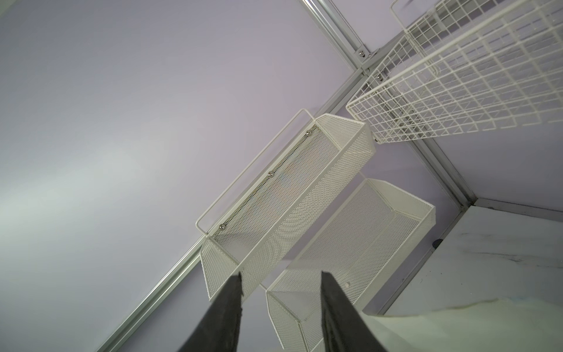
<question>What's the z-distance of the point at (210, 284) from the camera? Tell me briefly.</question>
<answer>The point at (210, 284) has a depth from the camera of 292 mm.</answer>
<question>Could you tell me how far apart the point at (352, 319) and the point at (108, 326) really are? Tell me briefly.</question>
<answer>Measured point to point, the point at (352, 319) and the point at (108, 326) are 548 mm apart.</answer>
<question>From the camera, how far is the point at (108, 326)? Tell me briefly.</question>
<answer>From the viewpoint of this photo, the point at (108, 326) is 393 mm away.</answer>
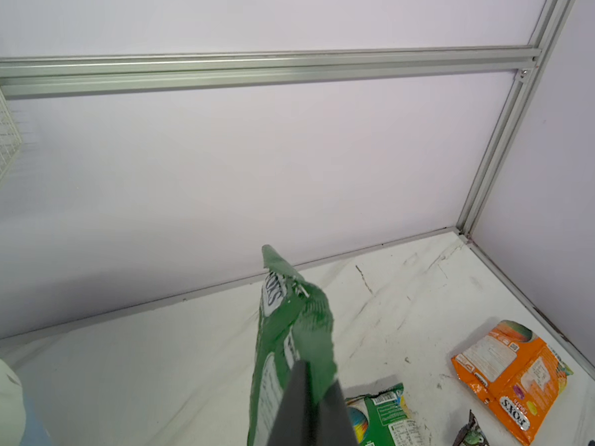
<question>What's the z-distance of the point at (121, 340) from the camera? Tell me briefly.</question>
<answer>The point at (121, 340) has a depth from the camera of 578 mm.</answer>
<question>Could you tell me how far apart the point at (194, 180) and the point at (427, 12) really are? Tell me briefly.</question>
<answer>Measured point to point, the point at (194, 180) and the point at (427, 12) are 428 mm apart.</answer>
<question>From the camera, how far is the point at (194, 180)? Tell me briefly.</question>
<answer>From the viewpoint of this photo, the point at (194, 180) is 528 mm away.</answer>
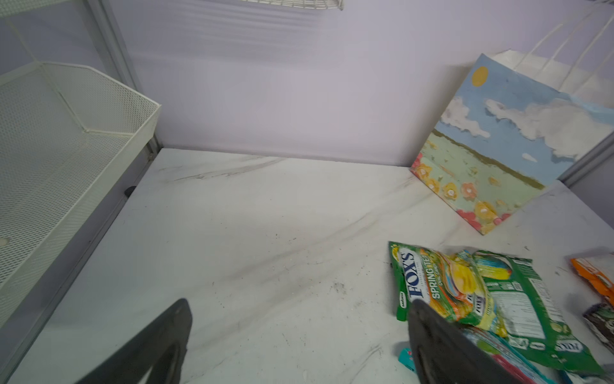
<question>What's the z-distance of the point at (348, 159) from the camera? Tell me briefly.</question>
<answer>The point at (348, 159) has a depth from the camera of 608 mm.</answer>
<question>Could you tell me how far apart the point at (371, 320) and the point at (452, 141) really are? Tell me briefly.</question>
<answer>Measured point to point, the point at (371, 320) and the point at (452, 141) are 377 mm apart.</answer>
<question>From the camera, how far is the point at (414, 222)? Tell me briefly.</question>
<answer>From the viewpoint of this photo, the point at (414, 222) is 466 mm away.</answer>
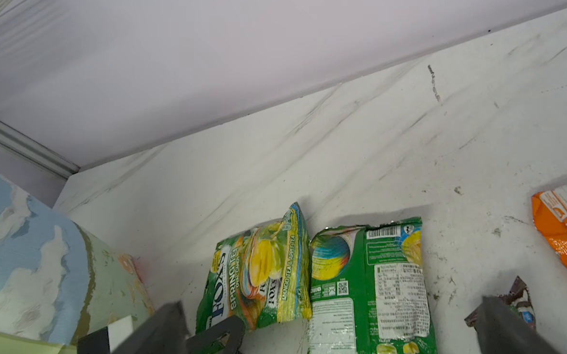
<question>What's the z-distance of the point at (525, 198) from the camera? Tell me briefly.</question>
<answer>The point at (525, 198) has a depth from the camera of 308 mm.</answer>
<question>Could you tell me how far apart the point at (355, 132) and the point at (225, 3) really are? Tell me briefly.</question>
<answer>Measured point to point, the point at (355, 132) and the point at (225, 3) are 262 mm apart.</answer>
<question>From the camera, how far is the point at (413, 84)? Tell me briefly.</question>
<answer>From the viewpoint of this photo, the point at (413, 84) is 445 mm away.</answer>
